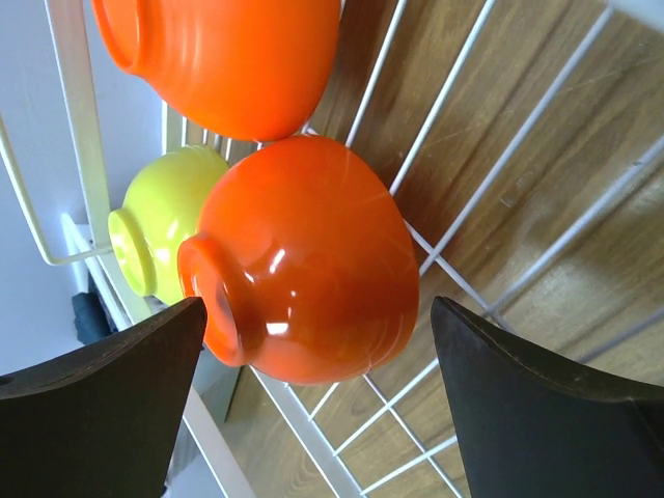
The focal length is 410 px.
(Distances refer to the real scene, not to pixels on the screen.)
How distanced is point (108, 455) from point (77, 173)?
406 mm

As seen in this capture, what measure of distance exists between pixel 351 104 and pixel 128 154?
31.4 cm

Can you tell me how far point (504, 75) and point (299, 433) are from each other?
22.5cm

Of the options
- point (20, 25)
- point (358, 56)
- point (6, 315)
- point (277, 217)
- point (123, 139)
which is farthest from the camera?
point (6, 315)

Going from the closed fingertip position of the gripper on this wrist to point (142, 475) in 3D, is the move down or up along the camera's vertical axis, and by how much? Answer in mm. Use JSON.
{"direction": "down", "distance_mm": 38}

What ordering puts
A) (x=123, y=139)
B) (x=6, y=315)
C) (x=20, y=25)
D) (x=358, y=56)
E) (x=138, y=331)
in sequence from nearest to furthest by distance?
(x=138, y=331) < (x=358, y=56) < (x=20, y=25) < (x=123, y=139) < (x=6, y=315)

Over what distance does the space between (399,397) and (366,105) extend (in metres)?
0.164

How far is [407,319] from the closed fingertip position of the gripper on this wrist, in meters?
0.034

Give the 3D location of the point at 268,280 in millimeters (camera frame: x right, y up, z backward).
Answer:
(-22, -9, -134)

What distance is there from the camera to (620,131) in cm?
12.6

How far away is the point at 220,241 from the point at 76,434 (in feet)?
0.252

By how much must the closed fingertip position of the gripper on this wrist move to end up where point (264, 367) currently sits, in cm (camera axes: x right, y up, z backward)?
(-2.1, -2.5, -0.7)

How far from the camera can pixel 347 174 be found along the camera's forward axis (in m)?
0.144

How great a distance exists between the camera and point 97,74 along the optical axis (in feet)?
1.147

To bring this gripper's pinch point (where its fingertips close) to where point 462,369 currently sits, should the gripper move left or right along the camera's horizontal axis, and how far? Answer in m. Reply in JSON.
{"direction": "right", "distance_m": 0.043}

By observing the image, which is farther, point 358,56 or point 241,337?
point 358,56

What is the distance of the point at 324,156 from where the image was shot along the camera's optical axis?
14.8 centimetres

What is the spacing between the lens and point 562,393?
6.4 centimetres

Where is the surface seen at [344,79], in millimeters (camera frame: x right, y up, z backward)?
(5, 89, -206)

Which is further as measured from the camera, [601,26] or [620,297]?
[620,297]

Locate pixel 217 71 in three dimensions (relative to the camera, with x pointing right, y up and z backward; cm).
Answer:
(-3.9, 6.2, -13.6)

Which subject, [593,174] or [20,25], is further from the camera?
[20,25]

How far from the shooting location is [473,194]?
0.172m

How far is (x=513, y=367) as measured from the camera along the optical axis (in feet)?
0.270

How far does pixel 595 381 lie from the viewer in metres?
0.071

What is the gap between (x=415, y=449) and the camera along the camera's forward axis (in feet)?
0.862

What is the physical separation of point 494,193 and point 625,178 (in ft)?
0.150
